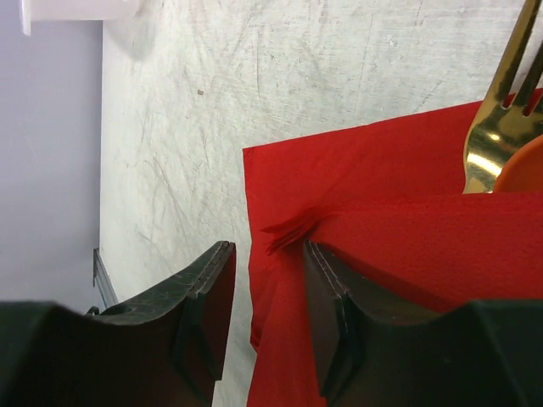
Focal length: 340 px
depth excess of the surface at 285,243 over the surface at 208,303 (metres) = 0.071
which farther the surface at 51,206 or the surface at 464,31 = surface at 51,206
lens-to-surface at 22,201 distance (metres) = 0.580
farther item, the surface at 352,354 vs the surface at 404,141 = surface at 404,141
